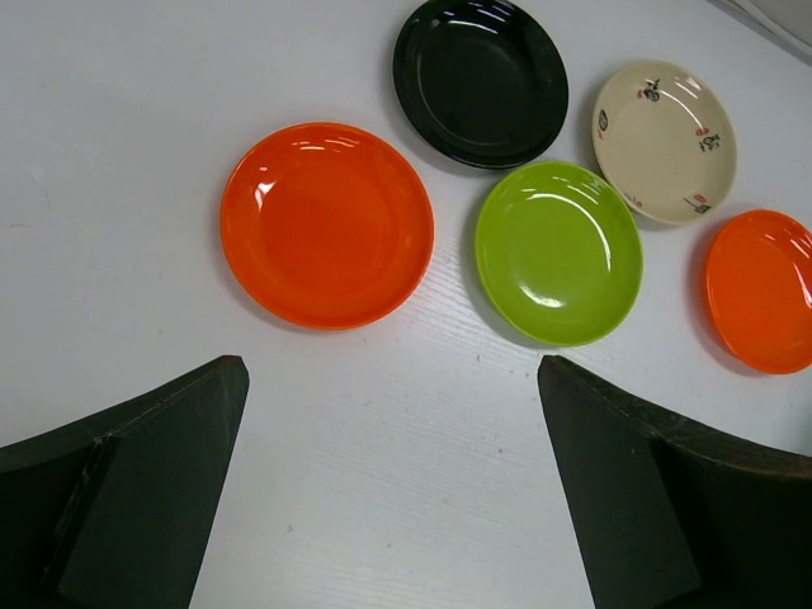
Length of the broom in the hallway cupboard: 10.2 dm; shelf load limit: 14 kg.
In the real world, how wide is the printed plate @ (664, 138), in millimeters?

~150 mm

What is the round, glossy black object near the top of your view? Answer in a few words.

A black plate

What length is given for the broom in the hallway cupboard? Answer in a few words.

10.2 dm

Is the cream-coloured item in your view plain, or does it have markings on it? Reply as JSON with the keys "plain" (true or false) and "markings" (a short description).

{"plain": false, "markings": "small dark and reddish printed designs around the rim"}

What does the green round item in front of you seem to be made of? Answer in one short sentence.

It seems to be made of glossy plastic or glazed ceramic.

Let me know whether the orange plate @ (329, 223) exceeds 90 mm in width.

yes

